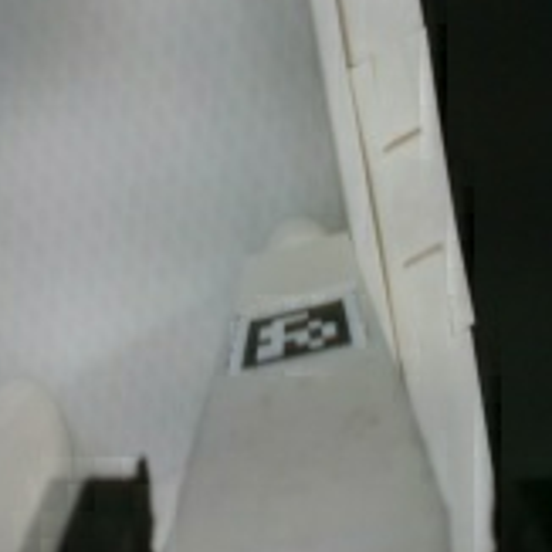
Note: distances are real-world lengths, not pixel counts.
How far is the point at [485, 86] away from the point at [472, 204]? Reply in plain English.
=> Taking depth into account, the point at [485, 86] and the point at [472, 204] are 2.2 centimetres apart.
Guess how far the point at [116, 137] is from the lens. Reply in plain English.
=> Seen from the camera, the point at [116, 137] lies at a depth of 18.0 centimetres.
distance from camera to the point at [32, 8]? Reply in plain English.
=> From the lens, the point at [32, 8] is about 17.6 centimetres away.
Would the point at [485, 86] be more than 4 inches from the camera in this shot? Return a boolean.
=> true
